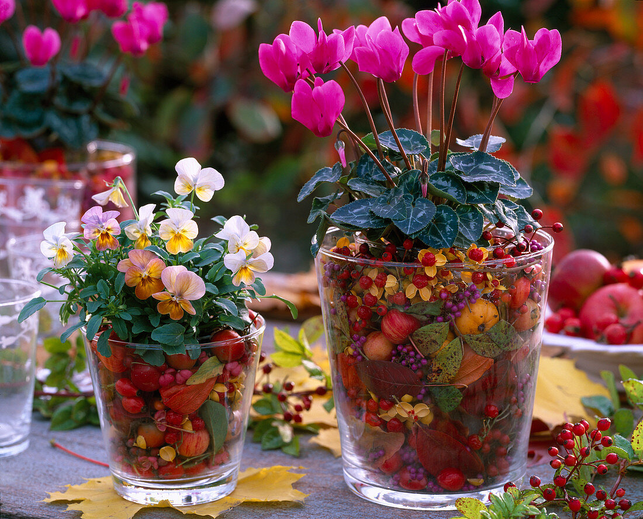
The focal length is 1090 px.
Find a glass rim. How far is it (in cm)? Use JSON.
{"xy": [448, 265], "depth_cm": 70.3}
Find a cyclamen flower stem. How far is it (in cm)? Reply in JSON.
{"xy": [450, 118], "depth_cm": 71.0}
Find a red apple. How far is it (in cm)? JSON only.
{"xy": [577, 278], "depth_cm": 97.2}
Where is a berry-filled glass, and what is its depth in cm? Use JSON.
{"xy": [432, 364], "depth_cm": 71.1}
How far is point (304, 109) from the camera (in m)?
0.679
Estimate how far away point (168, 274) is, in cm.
69.2
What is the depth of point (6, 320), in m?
0.801
